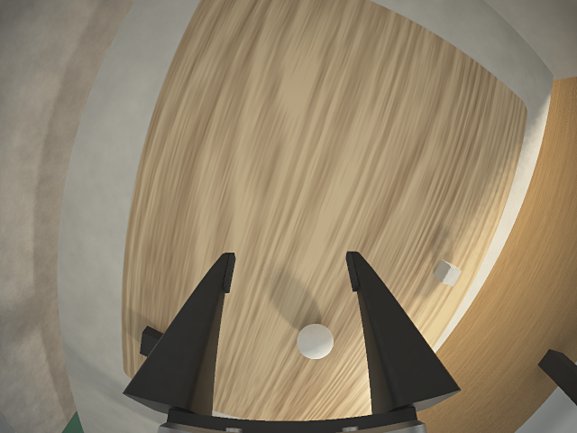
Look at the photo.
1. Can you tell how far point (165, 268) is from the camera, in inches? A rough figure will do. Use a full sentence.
Seen from the camera, point (165, 268) lies at a depth of 11 in.
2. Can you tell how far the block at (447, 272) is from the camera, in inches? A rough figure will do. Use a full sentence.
Seen from the camera, the block at (447, 272) lies at a depth of 10 in.
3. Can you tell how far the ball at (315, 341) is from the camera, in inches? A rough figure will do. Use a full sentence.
Seen from the camera, the ball at (315, 341) lies at a depth of 10 in.
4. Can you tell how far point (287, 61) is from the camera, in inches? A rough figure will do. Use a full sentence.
Seen from the camera, point (287, 61) lies at a depth of 9 in.
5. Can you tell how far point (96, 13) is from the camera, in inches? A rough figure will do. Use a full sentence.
Seen from the camera, point (96, 13) lies at a depth of 10 in.
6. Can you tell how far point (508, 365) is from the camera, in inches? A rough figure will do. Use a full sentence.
Seen from the camera, point (508, 365) lies at a depth of 51 in.
